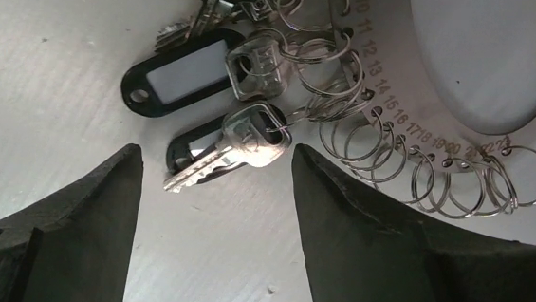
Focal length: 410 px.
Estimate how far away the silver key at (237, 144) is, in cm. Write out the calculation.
True size ~ 4.3 cm
Opposite edges: (182, 170), (284, 123)
Apparent size = sqrt((284 - 182)**2 + (170 - 123)**2) = 112 px
Distance = focal length * true size / apparent size = 410 * 4.3 / 112 = 15.7 cm
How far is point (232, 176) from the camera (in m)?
0.162
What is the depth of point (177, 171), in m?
0.159
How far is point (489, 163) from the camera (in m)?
0.160
